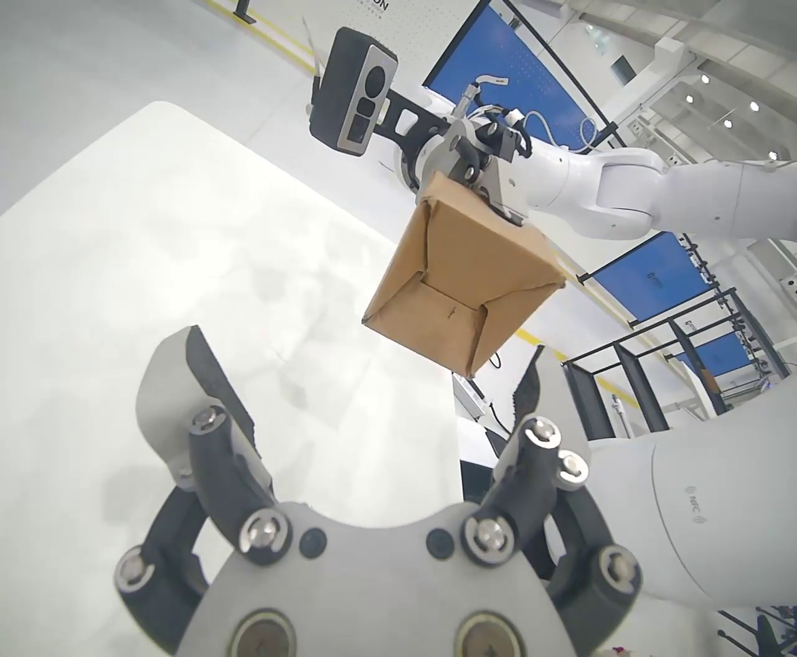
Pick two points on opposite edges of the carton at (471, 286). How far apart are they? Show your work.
Physical size ≈ 7.8 cm
Opposite edges: (397, 247), (529, 317)
Apparent size = √((529 − 397)² + (317 − 247)²) = 149 px
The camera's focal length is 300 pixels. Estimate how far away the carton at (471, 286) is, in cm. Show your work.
Depth = focal length × physical size / apparent size = 300 × 7.8 / 149 = 15.7 cm
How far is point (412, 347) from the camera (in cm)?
18.3
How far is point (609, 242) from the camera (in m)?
3.258
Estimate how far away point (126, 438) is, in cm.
23.5
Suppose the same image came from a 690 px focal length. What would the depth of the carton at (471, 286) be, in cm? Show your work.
Depth = focal length × physical size / apparent size = 690 × 7.8 / 149 = 36.1 cm
